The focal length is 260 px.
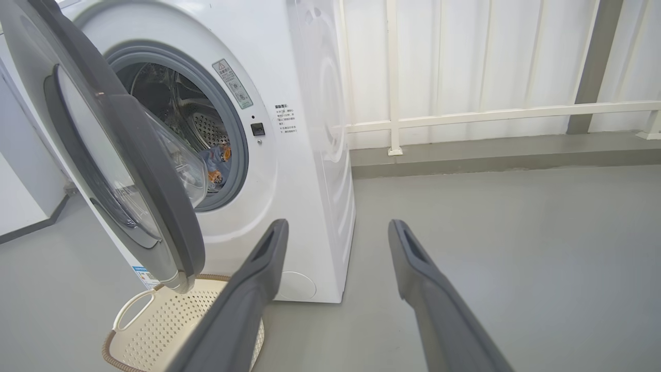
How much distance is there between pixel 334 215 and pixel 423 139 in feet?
2.68

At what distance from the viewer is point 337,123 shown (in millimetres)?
585

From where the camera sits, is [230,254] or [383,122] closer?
[230,254]

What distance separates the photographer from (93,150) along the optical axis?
47.6 cm

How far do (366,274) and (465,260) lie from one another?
0.26 metres

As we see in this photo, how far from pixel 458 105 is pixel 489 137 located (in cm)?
22.4

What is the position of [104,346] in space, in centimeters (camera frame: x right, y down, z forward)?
(-41.6, 30.5, 44.7)

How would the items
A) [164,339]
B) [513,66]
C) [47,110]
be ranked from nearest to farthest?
1. [47,110]
2. [164,339]
3. [513,66]

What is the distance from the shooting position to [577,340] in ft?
1.38

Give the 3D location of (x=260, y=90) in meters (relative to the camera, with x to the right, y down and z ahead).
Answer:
(-0.101, -0.137, 0.376)

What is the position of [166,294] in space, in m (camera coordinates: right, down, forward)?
(-0.372, 0.257, 0.573)

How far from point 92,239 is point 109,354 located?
0.85 meters

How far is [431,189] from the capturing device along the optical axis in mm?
983

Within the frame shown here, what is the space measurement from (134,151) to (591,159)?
1.36m

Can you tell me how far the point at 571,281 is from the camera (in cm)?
52.6

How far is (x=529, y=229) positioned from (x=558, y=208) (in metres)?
0.16

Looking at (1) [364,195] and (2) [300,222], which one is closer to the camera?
(2) [300,222]

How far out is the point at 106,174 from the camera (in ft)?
1.58

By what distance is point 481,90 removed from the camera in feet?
3.30

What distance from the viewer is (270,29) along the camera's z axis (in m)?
0.33

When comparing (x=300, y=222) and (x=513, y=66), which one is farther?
(x=513, y=66)

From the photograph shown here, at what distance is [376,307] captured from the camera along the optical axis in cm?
56.6

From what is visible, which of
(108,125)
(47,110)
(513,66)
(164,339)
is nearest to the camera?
(108,125)
